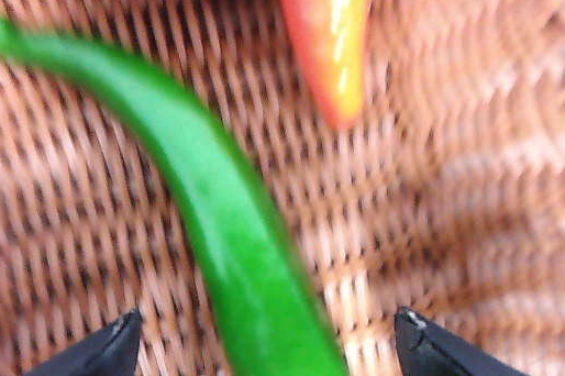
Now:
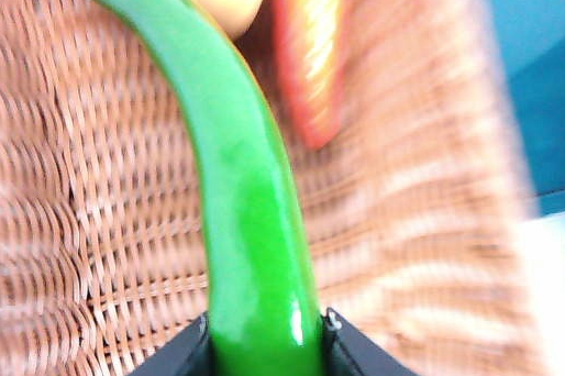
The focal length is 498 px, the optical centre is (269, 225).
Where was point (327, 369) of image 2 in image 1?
on the gripper
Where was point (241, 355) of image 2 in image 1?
moved
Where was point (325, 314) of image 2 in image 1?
on the gripper
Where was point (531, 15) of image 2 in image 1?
out of view
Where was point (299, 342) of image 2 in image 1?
moved
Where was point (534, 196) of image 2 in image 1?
out of view
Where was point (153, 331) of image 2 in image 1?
out of view
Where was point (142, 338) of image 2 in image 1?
out of view
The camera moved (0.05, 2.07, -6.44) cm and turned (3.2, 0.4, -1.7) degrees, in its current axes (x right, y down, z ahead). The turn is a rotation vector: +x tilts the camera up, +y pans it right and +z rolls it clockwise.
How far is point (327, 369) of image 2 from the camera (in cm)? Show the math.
Same point in image 1: it moves with the camera, so can't triangulate
Depth by eye: about 11.8 cm
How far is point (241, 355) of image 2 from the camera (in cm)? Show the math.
Same point in image 1: it moved, so can't triangulate
Depth by eye: about 10.7 cm
